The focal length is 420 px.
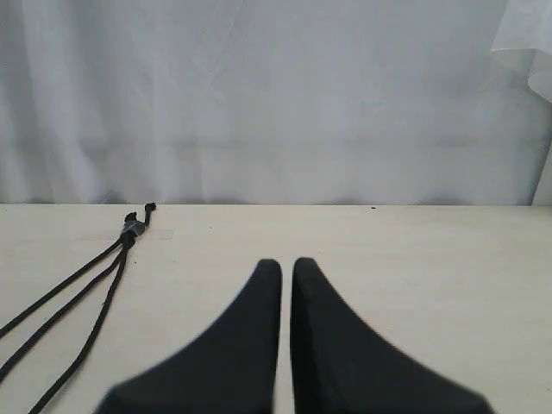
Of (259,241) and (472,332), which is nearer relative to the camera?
(472,332)

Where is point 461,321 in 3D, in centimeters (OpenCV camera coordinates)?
(19.8, 14.0, 45.6)

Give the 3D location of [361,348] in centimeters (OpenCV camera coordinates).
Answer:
(1.5, 2.7, 7.2)

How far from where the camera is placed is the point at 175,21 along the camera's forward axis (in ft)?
2.093

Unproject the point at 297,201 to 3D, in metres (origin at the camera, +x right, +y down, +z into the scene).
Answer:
(0.039, 0.021, 0.752)

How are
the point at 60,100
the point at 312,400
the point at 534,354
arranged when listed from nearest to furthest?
the point at 312,400 < the point at 534,354 < the point at 60,100

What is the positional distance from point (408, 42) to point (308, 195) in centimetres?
29.0

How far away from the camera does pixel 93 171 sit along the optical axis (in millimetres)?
739

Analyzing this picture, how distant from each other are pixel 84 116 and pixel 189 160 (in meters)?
0.180

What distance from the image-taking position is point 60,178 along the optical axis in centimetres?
74.5

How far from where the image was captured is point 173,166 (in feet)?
2.399

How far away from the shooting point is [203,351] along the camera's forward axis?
0.227ft

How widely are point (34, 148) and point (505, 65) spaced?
77.1cm

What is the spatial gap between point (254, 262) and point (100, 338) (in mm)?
207

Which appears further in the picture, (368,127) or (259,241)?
(368,127)

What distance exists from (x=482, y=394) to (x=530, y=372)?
2.36 inches

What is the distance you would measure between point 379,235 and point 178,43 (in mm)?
421

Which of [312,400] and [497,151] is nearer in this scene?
[312,400]

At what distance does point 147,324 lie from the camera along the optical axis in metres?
0.451

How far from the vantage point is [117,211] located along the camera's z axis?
71.8cm

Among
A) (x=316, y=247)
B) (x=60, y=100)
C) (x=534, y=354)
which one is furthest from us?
(x=60, y=100)

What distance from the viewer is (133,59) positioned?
0.662 m

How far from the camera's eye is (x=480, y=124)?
2.274 ft
